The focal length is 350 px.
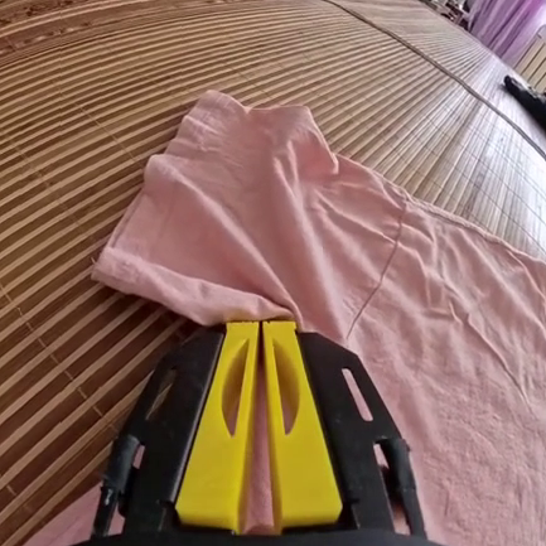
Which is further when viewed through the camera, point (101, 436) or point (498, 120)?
point (498, 120)

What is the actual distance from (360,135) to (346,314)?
0.210m

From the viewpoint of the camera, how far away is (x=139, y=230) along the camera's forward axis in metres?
0.193

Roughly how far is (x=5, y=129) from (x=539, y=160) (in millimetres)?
750

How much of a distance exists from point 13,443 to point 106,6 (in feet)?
1.574

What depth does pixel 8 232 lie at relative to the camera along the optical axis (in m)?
0.173

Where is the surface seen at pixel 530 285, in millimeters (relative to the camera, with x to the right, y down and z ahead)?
(253, 11, 296)

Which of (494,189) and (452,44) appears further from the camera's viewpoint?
(452,44)

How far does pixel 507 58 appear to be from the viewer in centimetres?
288.9

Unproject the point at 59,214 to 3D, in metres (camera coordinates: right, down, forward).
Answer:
(-0.129, -0.036, 0.191)

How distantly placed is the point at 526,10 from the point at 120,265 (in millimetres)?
4318

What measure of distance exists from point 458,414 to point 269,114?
0.845 feet

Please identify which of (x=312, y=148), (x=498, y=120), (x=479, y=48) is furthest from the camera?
(x=479, y=48)

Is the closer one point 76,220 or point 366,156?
point 76,220

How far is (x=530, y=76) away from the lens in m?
2.861

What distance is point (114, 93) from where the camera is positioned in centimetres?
26.1

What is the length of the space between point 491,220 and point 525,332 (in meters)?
0.135

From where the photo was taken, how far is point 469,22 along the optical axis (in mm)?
2938

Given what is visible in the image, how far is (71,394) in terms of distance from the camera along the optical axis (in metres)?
0.145

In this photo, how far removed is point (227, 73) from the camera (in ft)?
1.068

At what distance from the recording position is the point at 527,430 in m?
0.213

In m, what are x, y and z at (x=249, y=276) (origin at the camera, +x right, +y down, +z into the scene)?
(-0.013, 0.002, 0.188)

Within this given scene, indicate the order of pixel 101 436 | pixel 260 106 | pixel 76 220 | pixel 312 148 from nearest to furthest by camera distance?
pixel 101 436
pixel 76 220
pixel 312 148
pixel 260 106
